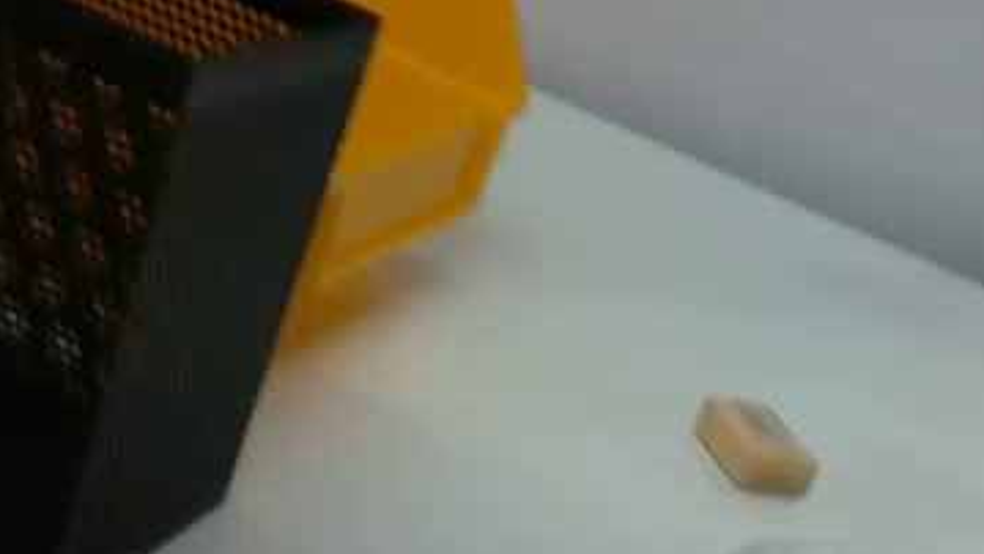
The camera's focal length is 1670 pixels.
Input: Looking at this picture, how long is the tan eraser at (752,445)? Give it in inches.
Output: 1.5 inches
